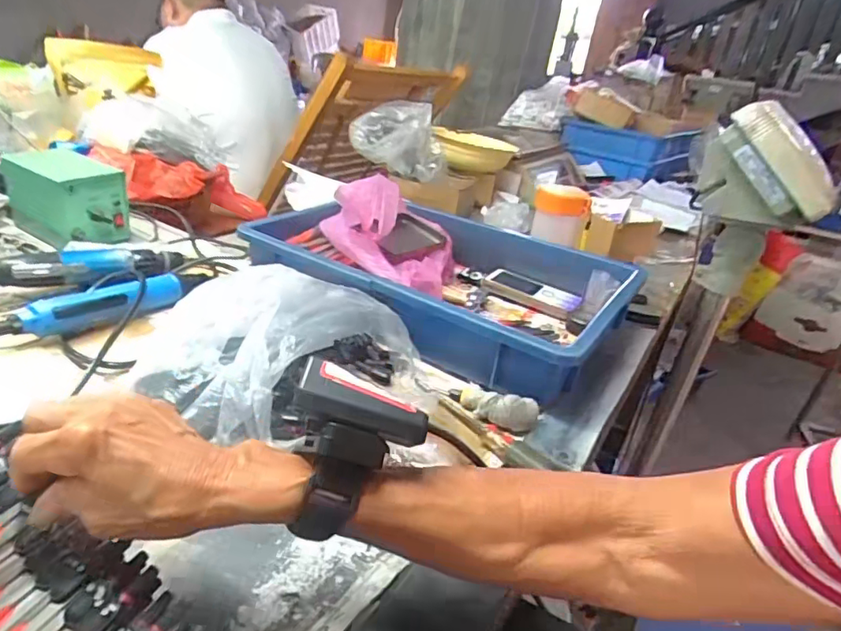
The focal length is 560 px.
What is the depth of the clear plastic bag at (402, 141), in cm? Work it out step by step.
Edges: (350, 144), (438, 144)
Physical span parallel to the image plane ≈ 15.9 cm
Span in pixels = 438 − 350 = 88 px
Depth = focal length × physical span ÷ span in pixels = 560 × 15.9 ÷ 88 = 101.2 cm
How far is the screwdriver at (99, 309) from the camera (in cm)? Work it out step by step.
Edges: (15, 319), (208, 279)
Physical span parallel to the image plane ≈ 20.9 cm
Span in pixels = √((208 − 15)² + (319 − 279)²) = 197 px
Depth = focal length × physical span ÷ span in pixels = 560 × 20.9 ÷ 197 = 59.4 cm
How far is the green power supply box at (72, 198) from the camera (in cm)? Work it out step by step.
Edges: (5, 193), (127, 194)
Physical span parallel to the image plane ≈ 16.8 cm
Span in pixels = √((127 − 5)² + (194 − 193)²) = 122 px
Depth = focal length × physical span ÷ span in pixels = 560 × 16.8 ÷ 122 = 77.1 cm
